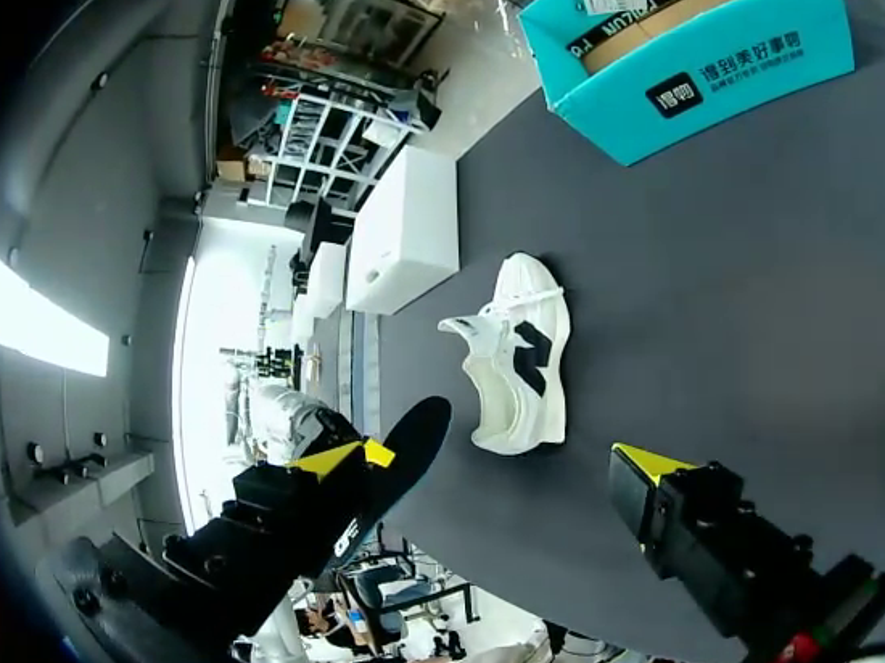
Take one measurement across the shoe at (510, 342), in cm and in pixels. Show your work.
Real size ≈ 23.1 cm
Edge pixels: (494, 288), (540, 442)
Apparent size = √((540 - 494)² + (442 - 288)²) = 161 px
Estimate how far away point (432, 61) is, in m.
3.310
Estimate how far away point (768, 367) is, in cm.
25.0
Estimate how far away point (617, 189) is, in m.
0.415
